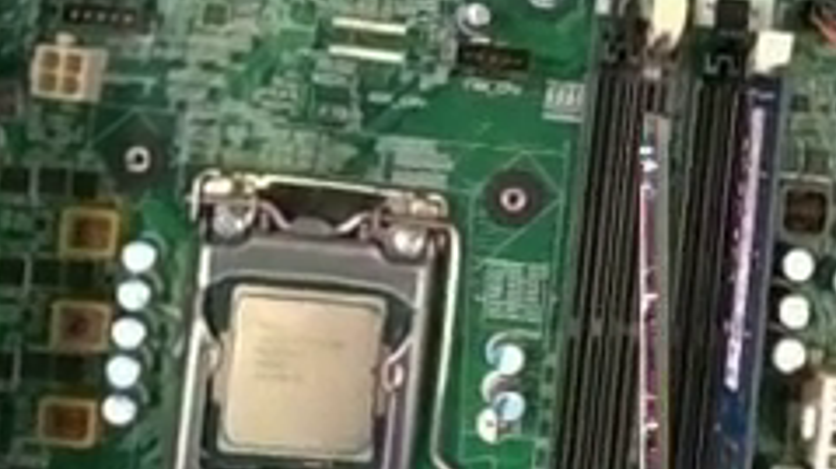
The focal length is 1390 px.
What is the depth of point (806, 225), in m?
0.279
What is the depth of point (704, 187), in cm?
27.9
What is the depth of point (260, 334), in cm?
26.9
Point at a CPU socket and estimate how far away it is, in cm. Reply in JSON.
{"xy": [323, 281], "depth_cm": 27.2}
